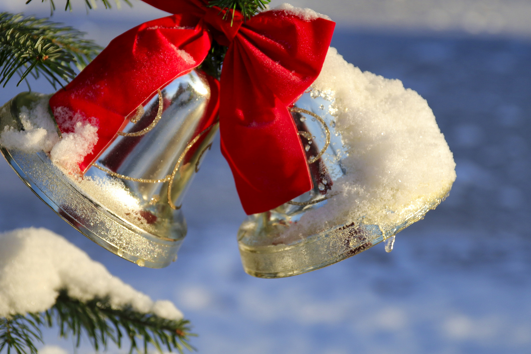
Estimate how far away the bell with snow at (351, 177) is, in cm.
124.9
